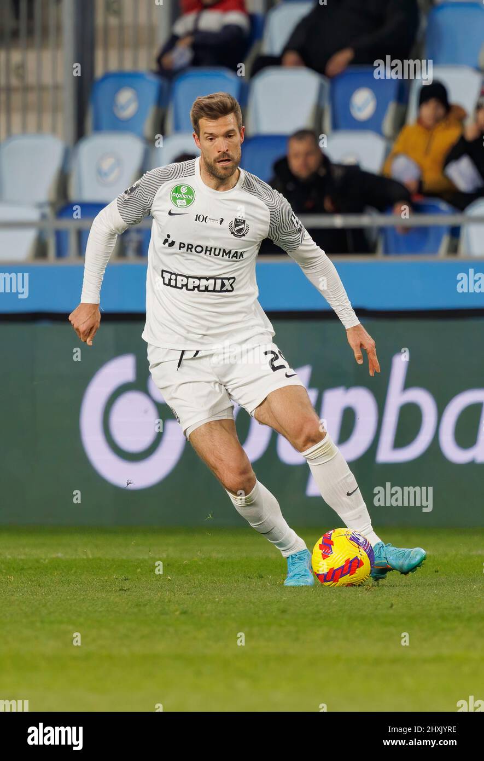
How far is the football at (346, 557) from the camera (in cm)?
585.9
